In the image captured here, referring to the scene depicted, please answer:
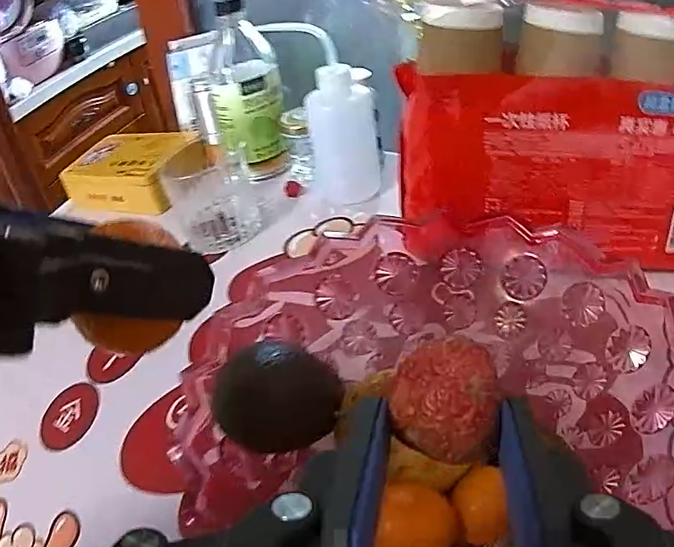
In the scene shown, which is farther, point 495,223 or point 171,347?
point 171,347

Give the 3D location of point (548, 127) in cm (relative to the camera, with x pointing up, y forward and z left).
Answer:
(9.5, 29.7, -13.3)

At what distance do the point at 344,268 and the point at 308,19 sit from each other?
0.343 meters

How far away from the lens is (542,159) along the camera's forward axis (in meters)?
0.310

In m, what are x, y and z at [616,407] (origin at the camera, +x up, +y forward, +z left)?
(-0.075, 0.240, -0.150)

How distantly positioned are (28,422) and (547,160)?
0.439 meters

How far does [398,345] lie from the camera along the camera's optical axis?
33.1 cm

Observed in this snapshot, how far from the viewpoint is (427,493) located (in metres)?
0.204

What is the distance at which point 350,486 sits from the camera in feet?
0.280

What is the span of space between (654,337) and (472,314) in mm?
122

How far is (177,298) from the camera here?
0.424ft

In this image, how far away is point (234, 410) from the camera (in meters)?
0.229

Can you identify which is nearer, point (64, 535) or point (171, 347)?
point (64, 535)

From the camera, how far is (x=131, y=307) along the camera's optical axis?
0.118 m

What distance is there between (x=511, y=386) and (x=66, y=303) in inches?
10.69

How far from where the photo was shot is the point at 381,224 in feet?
1.096

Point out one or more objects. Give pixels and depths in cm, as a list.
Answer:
- bumpy red lychee (446,391): 10.7 cm
- dark round avocado (275,396): 22.8 cm

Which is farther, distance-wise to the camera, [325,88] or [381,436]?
[325,88]
